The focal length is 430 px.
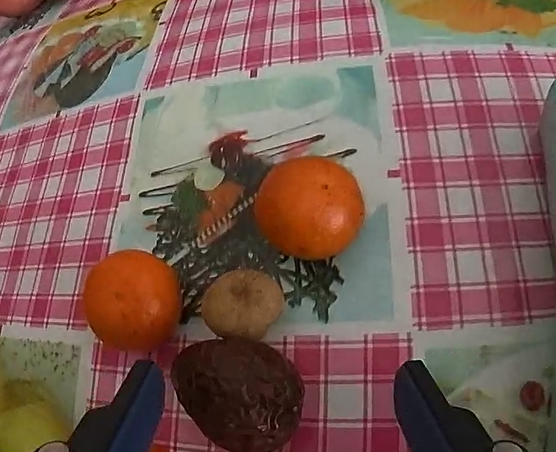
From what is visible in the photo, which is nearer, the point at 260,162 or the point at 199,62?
the point at 260,162

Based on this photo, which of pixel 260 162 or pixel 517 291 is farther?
pixel 260 162

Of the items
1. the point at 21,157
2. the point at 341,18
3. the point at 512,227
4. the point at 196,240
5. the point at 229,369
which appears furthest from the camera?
the point at 21,157

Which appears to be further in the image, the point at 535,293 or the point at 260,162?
the point at 260,162

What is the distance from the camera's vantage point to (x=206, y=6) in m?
0.236

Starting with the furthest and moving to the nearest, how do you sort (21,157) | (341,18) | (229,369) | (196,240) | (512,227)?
(21,157), (341,18), (196,240), (512,227), (229,369)

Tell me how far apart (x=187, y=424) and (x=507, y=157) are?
0.512ft

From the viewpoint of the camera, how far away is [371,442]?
0.120 m

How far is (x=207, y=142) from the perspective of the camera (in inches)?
7.37

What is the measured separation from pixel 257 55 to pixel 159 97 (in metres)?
0.053

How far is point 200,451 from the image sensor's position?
13.0cm

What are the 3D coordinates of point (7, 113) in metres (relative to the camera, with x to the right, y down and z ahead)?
(-0.183, -0.079, 0.245)

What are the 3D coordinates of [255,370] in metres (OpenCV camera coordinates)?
(-0.006, 0.039, 0.111)

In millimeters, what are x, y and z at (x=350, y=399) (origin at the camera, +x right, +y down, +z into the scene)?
(23, 55, 128)

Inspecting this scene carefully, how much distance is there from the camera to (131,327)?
13.2cm

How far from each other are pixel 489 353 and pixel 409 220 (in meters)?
0.055

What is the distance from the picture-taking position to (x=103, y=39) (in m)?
0.250

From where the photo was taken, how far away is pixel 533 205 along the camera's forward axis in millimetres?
141

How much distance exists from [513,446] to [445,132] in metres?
0.126

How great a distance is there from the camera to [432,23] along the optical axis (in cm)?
18.6

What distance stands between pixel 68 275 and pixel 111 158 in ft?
0.200

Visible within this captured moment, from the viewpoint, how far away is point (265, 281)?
0.440 ft

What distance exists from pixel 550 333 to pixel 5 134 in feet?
1.002
